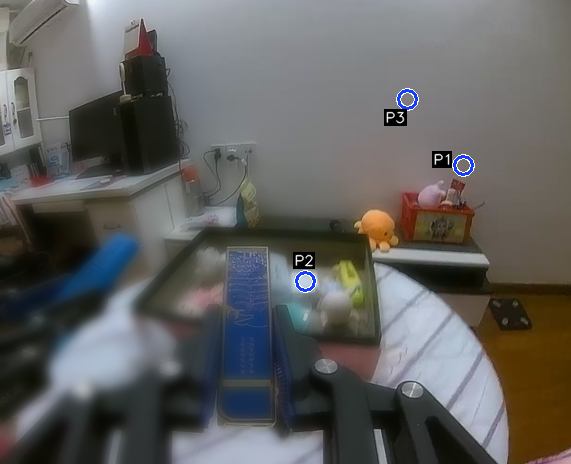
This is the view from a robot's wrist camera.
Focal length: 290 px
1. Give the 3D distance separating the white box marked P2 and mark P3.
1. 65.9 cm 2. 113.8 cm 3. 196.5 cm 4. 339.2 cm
2.
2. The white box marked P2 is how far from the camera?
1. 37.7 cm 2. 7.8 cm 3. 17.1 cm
1.
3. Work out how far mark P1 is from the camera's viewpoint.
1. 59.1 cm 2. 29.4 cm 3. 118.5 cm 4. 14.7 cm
3.
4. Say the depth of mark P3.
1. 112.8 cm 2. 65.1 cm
1.
